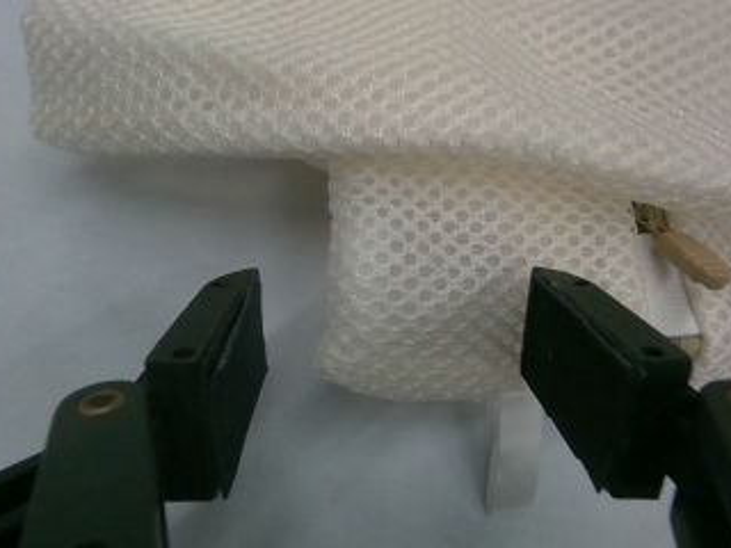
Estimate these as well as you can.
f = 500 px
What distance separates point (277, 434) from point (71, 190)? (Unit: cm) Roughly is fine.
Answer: 9 cm
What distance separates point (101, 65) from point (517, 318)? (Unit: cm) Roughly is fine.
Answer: 10 cm
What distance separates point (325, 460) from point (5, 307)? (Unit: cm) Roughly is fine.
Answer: 9 cm
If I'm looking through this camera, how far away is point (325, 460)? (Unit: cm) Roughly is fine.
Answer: 12 cm
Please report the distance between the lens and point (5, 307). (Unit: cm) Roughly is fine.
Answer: 12 cm
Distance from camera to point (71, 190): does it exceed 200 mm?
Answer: no
